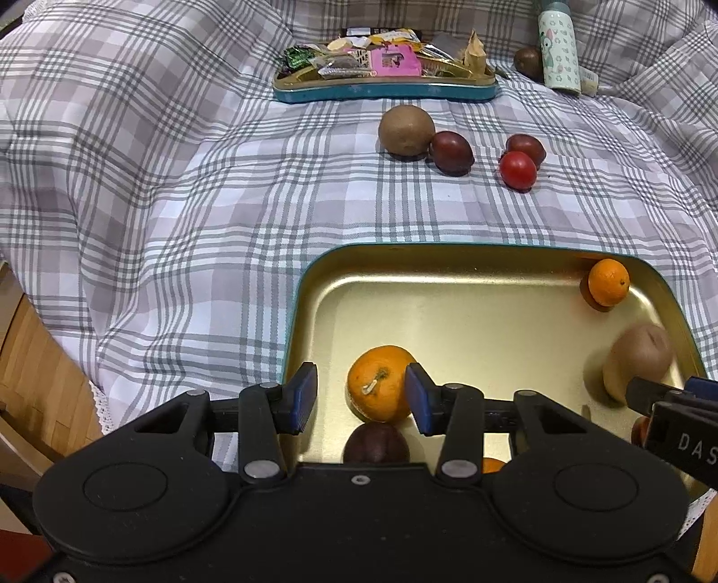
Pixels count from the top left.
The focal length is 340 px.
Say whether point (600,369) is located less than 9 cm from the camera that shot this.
No
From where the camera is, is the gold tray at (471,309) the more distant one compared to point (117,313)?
No
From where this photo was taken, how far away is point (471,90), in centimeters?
Around 35.3 cm.
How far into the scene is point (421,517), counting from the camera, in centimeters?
Maybe 4.8 cm.
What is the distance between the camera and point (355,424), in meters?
Somewhere near 0.194 m.
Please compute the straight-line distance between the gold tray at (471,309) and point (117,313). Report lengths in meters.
About 0.341 m, straight-line.
